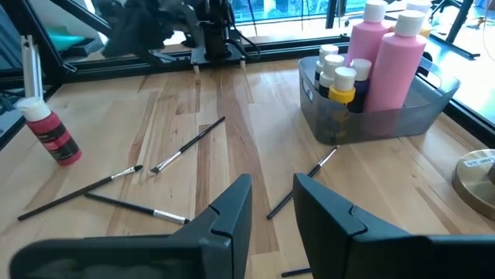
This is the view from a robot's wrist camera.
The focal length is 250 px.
If I nudge the small red bottle at pixel x=43, y=122 horizontally to decrease its separation from the gripper, does it move left or right?
Answer: right
If a tool sits on the right side of the small red bottle at pixel x=43, y=122 in the camera's view and pushes it sideways, will the small red bottle at pixel x=43, y=122 move away from the gripper?
Answer: yes
